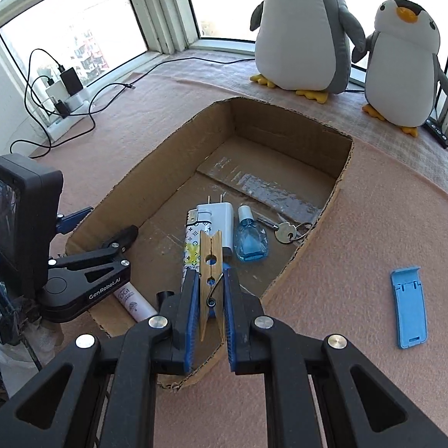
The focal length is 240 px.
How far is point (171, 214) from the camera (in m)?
0.260
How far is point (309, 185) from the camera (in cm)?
24.0
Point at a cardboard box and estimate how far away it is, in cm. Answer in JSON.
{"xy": [274, 160], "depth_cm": 26.9}
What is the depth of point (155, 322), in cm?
7.7
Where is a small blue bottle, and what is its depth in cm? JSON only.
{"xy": [251, 236], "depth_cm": 20.7}
